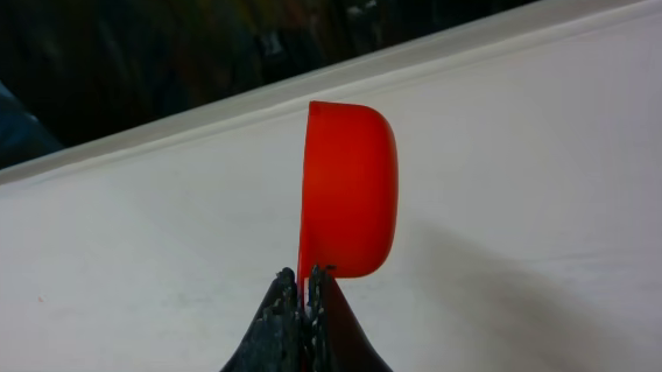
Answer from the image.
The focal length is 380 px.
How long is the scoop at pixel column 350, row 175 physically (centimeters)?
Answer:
5.1cm.
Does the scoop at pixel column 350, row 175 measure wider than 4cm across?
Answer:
No.
